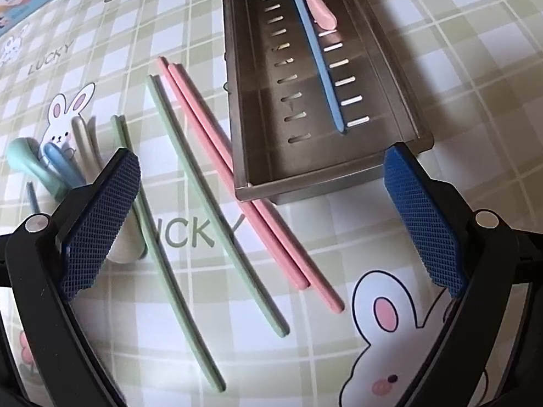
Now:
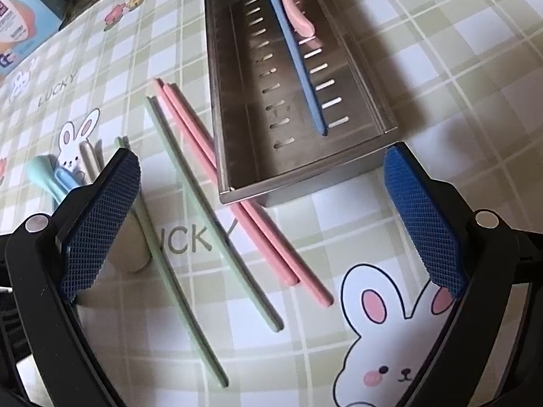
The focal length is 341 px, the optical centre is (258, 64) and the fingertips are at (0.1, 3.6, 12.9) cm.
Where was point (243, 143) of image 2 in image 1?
[256, 133]
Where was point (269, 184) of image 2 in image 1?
[289, 183]
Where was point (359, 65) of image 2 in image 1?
[393, 65]
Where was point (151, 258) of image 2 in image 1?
[146, 250]
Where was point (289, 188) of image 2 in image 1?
[307, 187]
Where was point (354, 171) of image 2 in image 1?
[375, 174]
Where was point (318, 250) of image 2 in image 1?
[331, 254]
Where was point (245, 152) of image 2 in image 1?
[259, 144]
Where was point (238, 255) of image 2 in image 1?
[242, 253]
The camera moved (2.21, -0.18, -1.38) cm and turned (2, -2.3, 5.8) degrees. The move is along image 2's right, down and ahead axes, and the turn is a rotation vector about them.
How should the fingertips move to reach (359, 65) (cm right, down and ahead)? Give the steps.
Same point in image 1: (393, 65)
Lens distortion: too large to triangulate
Depth by eye ≈ 17.9 cm
Right of the camera ≈ 5.5 cm
Down from the camera ≈ 0.1 cm
Offset = (right, down, depth) − fingertips = (5.5, 0.1, 17.9) − (0.1, 3.6, 12.9) = (5.4, -3.5, 5.0) cm
Between the fingers? no
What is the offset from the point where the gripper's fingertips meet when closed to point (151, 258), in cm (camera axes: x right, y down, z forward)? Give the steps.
Same point in image 1: (146, 250)
Lens distortion: too large to triangulate
Depth by eye ≈ 20.3 cm
Right of the camera ≈ -7.5 cm
Down from the camera ≈ 13.7 cm
Offset = (right, down, depth) − fingertips = (-7.5, 13.7, 20.3) − (0.1, 3.6, 12.9) = (-7.6, 10.1, 7.4) cm
Between the fingers? no
